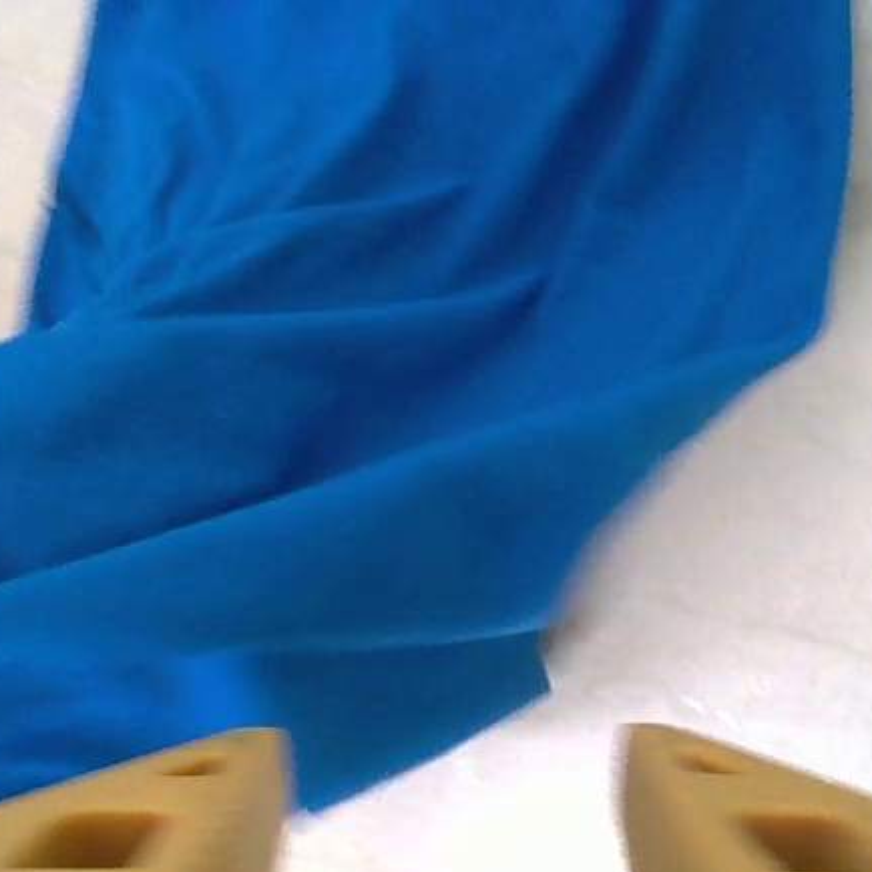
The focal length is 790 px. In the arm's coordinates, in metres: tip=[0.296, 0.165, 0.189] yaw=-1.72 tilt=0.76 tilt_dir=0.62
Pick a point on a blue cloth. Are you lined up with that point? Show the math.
Blue cloth: pixel (400, 272)
Spot straight below the gripper: (775, 613)
Error right in the picture ≈ -0.110 m
Error up in the picture ≈ 0.112 m
Picture right, in the arm's axes = (cos(yaw), sin(yaw)) = (cos(-1.72), sin(-1.72)) = (-0.149, -0.989)
Picture up, in the arm's axes = (-sin(yaw), cos(yaw)) = (0.989, -0.149)
Move = error right × picture right + error up × picture up = -0.110 × (-0.149, -0.989) + 0.112 × (0.989, -0.149) = (0.127, 0.092) m
Target = tip + move = (0.296, 0.165) + (0.127, 0.092) = (0.423, 0.257) m
Distance to move = √(0.127² + 0.092²) = 0.157 m
Lined up (within 0.02 m)? 0.157 ≥ 0.02, so no
